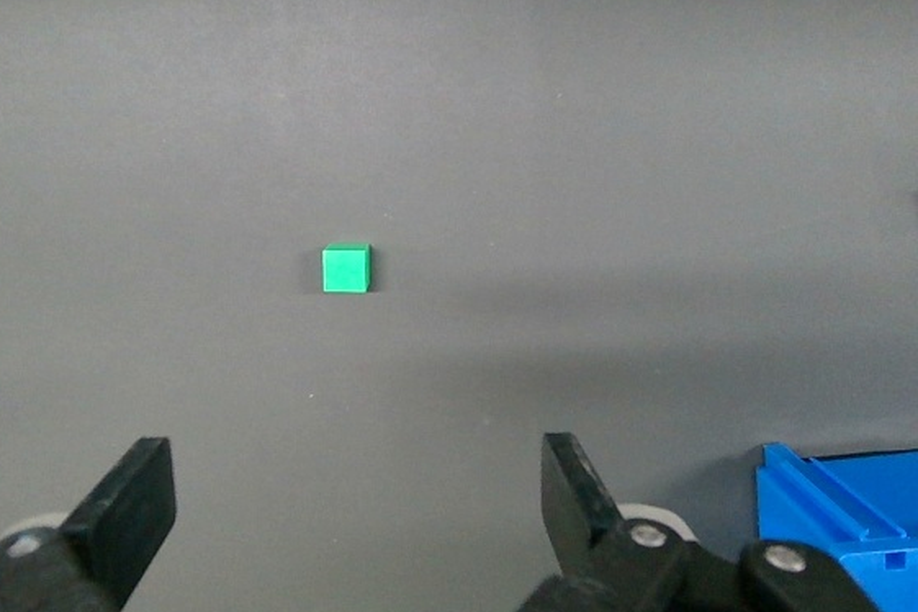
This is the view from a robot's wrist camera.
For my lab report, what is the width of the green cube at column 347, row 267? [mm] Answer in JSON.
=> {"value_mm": 43}
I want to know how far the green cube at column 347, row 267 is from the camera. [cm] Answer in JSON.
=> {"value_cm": 53}
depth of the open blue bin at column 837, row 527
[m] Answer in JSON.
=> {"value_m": 0.45}
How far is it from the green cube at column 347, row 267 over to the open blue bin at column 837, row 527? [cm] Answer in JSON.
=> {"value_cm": 41}
